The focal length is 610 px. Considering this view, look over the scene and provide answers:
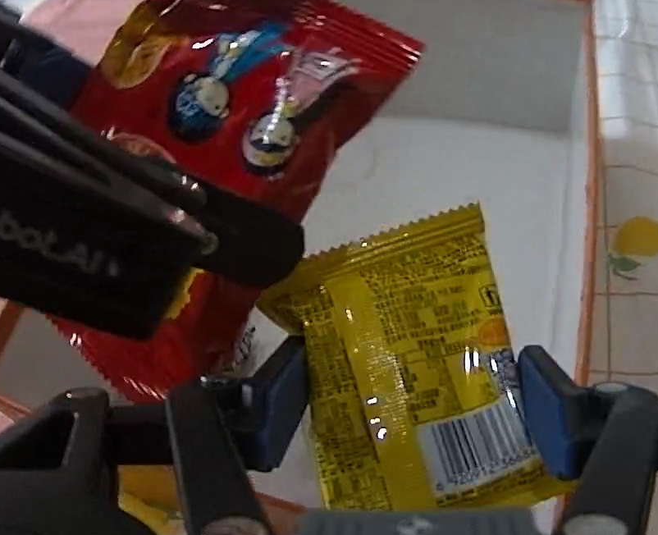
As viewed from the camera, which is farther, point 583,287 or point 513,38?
point 513,38

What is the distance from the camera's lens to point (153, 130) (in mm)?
155

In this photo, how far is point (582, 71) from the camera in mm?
300

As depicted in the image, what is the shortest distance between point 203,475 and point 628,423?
59 mm

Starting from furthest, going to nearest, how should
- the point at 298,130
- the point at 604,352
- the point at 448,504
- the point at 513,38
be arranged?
the point at 513,38
the point at 604,352
the point at 298,130
the point at 448,504

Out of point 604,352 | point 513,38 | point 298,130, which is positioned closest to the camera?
point 298,130

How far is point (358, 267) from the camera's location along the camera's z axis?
14.5 centimetres

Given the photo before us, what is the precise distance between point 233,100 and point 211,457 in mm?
99

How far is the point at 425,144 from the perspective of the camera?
1.283 ft

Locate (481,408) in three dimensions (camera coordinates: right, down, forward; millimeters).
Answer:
(33, 31, 130)

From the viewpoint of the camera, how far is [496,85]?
36.4 centimetres

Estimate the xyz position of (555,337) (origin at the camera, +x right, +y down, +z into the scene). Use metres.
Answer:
(0.110, 0.036, 0.285)

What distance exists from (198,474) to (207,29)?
121 mm

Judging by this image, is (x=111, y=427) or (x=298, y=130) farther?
(x=298, y=130)

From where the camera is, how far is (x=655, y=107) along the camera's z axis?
385mm

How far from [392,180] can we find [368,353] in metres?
0.25

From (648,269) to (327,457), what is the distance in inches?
9.97

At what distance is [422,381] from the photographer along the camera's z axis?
134 millimetres

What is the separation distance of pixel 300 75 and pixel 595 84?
0.17 m

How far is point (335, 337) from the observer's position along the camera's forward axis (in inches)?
5.53

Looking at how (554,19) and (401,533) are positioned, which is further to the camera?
(554,19)

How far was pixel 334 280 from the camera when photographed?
14.5 cm

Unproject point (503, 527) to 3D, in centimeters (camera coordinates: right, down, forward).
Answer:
(1.7, 2.8, 5.9)
